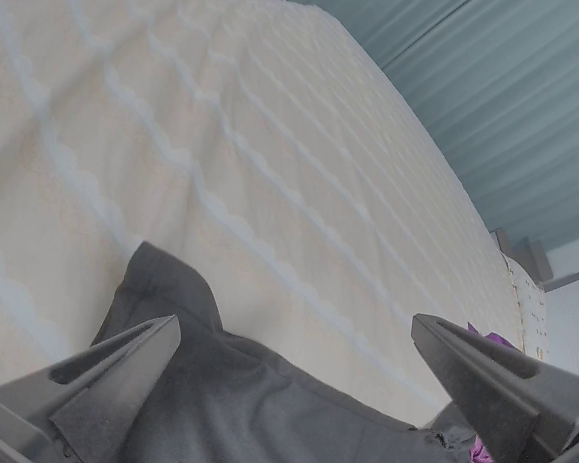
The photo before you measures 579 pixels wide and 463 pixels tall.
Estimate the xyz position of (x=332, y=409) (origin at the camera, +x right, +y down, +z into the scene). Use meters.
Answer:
(0.035, 0.150, 0.191)

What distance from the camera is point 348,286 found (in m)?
0.27

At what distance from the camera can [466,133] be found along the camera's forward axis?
3.824 ft

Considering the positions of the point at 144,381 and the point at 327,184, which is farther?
the point at 327,184

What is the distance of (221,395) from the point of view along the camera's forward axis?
0.15 m

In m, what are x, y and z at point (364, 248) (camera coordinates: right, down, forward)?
(0.095, 0.022, 0.316)

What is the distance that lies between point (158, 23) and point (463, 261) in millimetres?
813

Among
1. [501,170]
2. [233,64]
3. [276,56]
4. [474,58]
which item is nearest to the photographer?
[233,64]

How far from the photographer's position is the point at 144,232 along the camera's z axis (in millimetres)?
159

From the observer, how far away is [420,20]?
0.90 meters

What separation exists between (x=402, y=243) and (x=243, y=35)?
420 millimetres

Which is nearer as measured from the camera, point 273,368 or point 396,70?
point 273,368

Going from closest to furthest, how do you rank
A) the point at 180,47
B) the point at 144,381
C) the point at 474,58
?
the point at 144,381
the point at 180,47
the point at 474,58

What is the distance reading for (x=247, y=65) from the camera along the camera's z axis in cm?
30.1

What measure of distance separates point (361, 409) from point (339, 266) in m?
0.14

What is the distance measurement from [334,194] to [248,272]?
6.49 inches

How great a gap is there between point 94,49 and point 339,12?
1379mm

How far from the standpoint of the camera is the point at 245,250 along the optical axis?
20.7 cm

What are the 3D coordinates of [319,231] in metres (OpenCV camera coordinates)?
(0.032, 0.000, 0.273)

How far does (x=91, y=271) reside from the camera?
0.429 feet

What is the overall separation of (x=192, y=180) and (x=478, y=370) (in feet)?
0.67

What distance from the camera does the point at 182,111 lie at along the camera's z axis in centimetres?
20.9

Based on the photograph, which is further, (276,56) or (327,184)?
(276,56)
